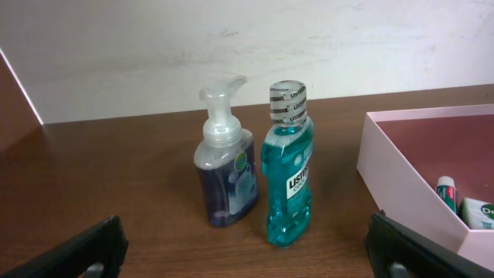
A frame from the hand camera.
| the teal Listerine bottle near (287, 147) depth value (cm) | 21.1 |
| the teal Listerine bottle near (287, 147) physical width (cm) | 4.4 |
